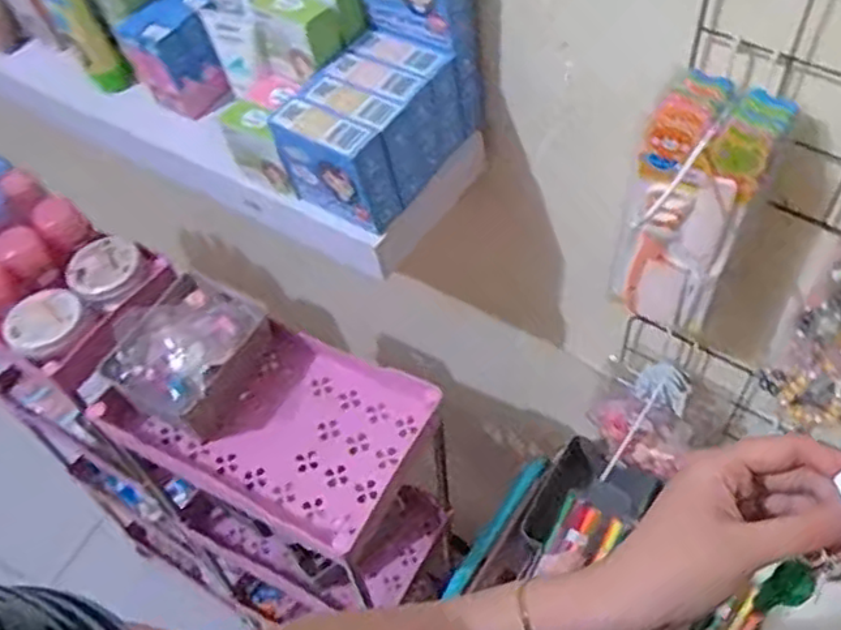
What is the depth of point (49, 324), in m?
0.827
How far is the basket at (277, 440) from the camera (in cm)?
80.5
